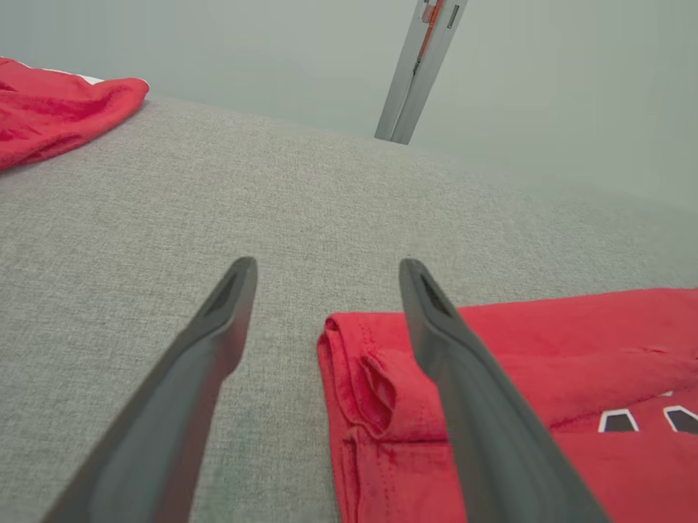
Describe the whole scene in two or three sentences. A grey textured fabric surface fills most of the view, with a folded red cloth at the lower right and another piece of red fabric at the upper left. Two dark grey gripper fingers extend up from the bottom edge. Behind the surface is a plain pale wall or panel with a grey metal post standing in front of it.
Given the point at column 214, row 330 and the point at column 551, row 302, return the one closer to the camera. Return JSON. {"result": "point at column 214, row 330"}
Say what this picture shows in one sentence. A gripper's two dark grey fingers reach over a grey fabric surface with a folded red cloth on it and more red fabric at the upper left.
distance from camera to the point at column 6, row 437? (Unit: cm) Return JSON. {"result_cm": 11.7}
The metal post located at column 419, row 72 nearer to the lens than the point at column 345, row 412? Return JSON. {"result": false}
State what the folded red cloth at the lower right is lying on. The folded red cloth is lying on a grey fabric surface.
